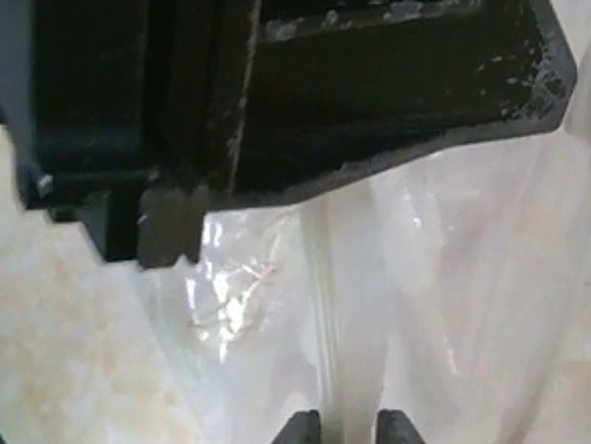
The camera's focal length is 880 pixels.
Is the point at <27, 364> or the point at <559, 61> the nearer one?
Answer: The point at <559, 61>
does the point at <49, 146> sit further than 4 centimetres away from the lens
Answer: Yep
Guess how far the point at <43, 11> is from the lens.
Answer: 7.7 centimetres
